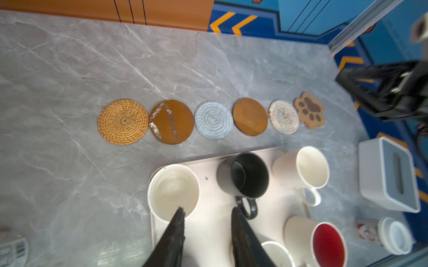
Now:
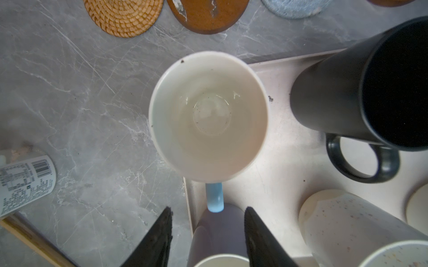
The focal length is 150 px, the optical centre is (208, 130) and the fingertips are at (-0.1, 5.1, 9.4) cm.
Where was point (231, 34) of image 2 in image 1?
[184, 145]
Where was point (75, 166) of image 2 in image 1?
[51, 244]
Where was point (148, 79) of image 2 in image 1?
[132, 169]
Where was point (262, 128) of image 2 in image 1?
[197, 196]
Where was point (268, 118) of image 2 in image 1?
[199, 191]
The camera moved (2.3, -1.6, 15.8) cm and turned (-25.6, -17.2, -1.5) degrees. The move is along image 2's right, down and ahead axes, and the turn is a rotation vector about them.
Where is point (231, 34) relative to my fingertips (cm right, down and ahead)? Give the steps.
Match in image 1: (184, 145)
Lens distortion: small, but non-square pixels can throw off triangulation
Depth ≈ 19.3 cm
Right of the camera ≈ 3.0 cm
Down from the camera ≈ -11.6 cm
Offset = (right, down, depth) - fingertips = (3.0, -11.6, 19.3) - (-0.1, 5.1, 9.4) = (3.1, -16.7, 9.9) cm
If I closed now, would that point be between the fingertips? no
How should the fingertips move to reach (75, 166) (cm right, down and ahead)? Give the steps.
Match in image 1: (51, 244)
Lens distortion: small
Without the rotation = (51, 244) rotated by (25.6, 17.2, 1.5) degrees = (139, 147)
Disparity in x = 139 - 75 = 64 px
Pixels from centre = 139 - 208 = -69 px
Depth = (focal length × move right - pixels from centre × move ahead) / disparity = (150 × 2.3 - (-69) × 15.8) / 64 = (345 - (-1090.2)) / 64 = 1435.2 / 64 = 22.4 cm
Right of the camera ≈ -19.9 cm
Down from the camera ≈ 5.0 cm
Offset = (right, down, depth) - fingertips = (-19.9, 5.0, 22.4) - (-0.1, 5.1, 9.4) = (-19.8, -0.1, 13.0) cm
If I closed now, would that point be between the fingertips? no
